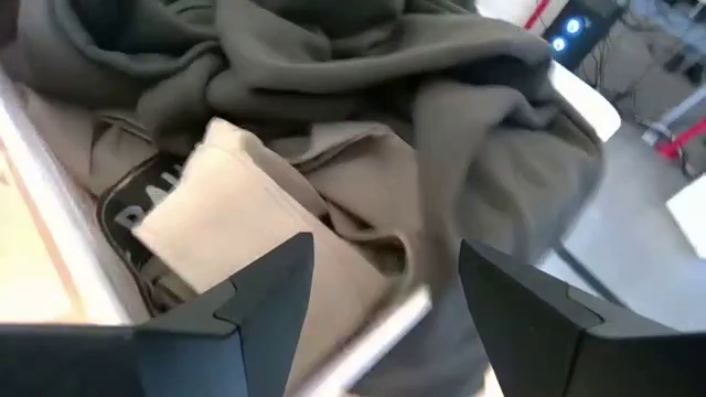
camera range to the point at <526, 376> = 2.8 inches
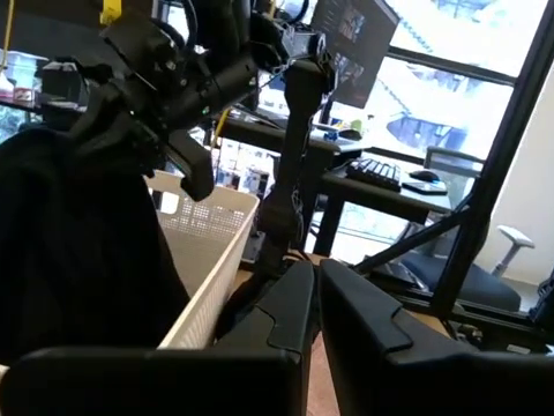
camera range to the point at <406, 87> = 125.7 inches
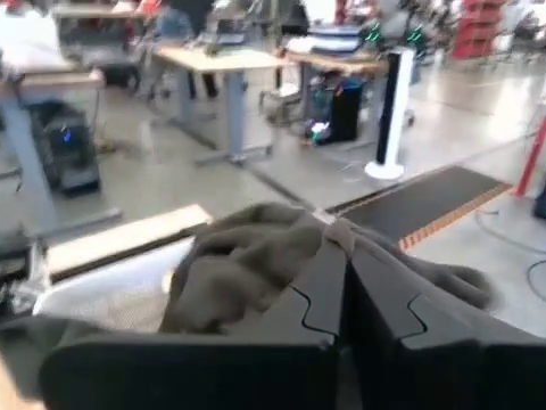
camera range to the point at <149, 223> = 33.2 inches
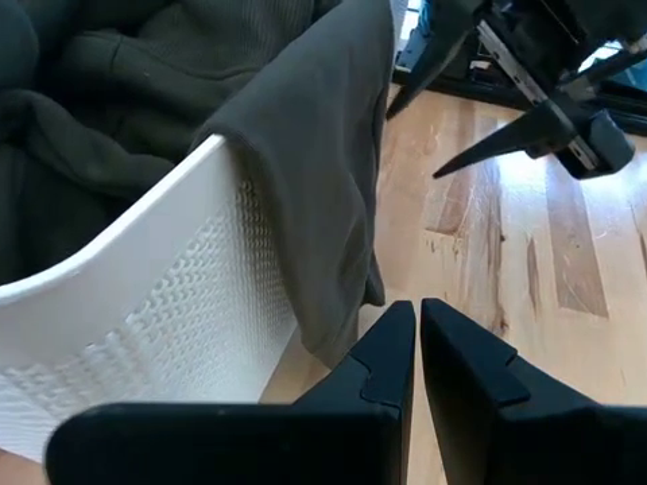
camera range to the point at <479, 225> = 16.9 inches
